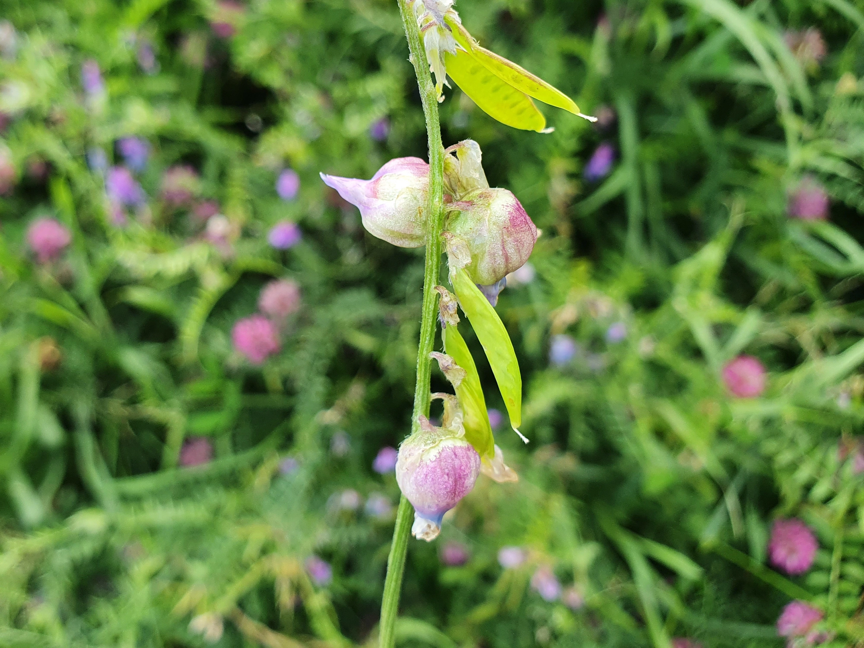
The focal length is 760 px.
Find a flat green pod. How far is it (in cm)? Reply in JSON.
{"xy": [491, 343], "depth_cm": 7.7}
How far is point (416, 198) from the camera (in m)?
0.08
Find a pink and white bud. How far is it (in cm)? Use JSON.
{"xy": [437, 468], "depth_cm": 8.0}
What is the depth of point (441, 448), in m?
0.08
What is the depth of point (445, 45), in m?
0.07
